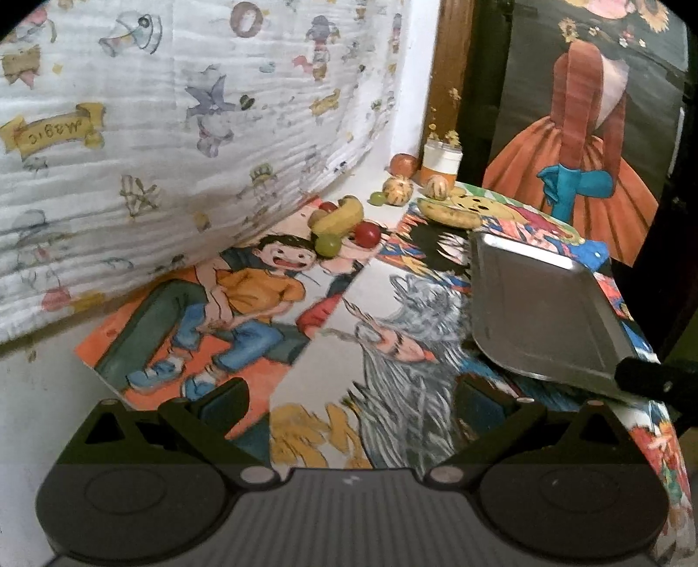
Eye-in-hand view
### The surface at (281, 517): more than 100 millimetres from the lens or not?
no

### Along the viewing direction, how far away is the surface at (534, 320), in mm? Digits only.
295

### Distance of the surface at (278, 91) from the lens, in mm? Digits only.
253

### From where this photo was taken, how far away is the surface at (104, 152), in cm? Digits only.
13.7

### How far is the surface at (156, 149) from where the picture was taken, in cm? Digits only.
17.1

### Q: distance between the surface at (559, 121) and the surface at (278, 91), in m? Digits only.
0.847

